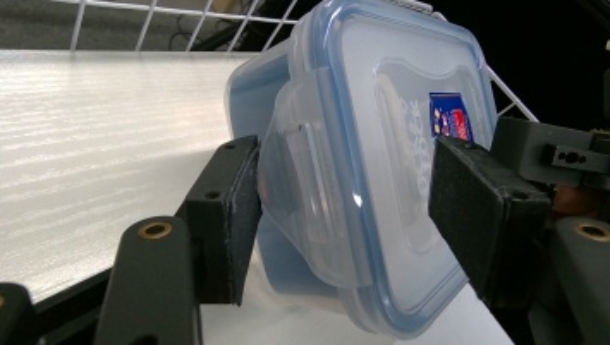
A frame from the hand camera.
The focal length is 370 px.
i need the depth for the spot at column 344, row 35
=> around 101 mm
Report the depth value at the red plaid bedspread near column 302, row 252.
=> not in view
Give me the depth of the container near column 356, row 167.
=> around 95 mm
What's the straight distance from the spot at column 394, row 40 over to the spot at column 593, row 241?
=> around 88 mm
